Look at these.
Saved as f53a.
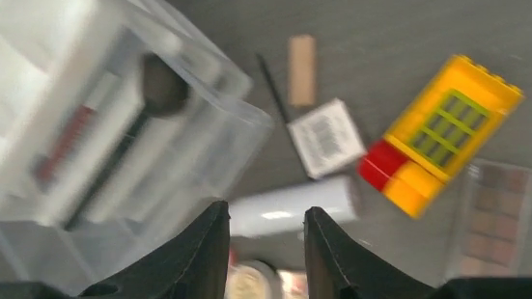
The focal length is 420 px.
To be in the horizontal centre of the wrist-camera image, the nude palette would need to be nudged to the left.
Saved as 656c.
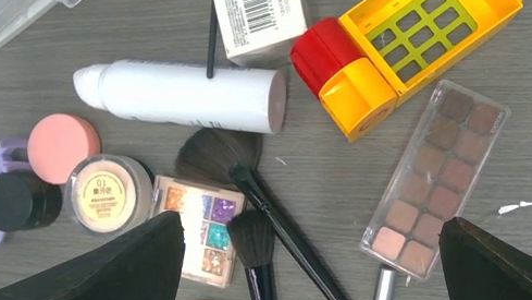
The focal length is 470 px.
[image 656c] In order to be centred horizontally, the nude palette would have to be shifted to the left.
